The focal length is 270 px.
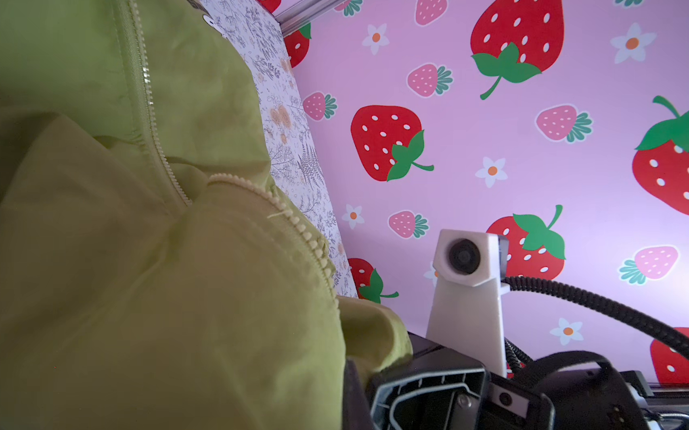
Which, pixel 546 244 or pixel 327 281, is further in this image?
pixel 546 244

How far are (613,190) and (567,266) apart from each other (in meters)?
0.17

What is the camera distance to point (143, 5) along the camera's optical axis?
0.698ft

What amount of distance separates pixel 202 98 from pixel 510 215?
0.63 metres

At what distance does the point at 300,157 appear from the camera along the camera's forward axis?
1.855 feet

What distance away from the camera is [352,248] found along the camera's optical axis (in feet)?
2.44

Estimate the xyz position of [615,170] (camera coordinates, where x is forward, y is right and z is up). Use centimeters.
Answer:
(55.1, 53.8, 8.3)

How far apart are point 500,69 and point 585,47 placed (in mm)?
144

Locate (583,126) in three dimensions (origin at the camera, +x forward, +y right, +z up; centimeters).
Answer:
(55.6, 47.8, 16.6)

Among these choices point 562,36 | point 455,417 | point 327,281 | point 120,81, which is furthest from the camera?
point 562,36

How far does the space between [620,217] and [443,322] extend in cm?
62.3

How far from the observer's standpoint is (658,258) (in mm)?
554

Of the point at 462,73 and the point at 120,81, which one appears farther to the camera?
the point at 462,73

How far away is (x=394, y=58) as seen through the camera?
0.64 metres

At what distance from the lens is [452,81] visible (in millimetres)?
613

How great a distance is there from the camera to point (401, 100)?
650 millimetres

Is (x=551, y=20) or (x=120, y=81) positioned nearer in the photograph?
(x=120, y=81)

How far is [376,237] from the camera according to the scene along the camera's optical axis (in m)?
0.72

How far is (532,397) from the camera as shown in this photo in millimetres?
147

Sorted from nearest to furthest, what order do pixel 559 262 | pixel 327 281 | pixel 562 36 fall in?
pixel 327 281, pixel 562 36, pixel 559 262

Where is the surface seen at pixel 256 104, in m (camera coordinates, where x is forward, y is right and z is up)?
(0.285, -0.093, 0.108)

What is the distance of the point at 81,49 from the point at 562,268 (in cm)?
80.4

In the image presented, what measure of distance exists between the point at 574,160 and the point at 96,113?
0.75 metres
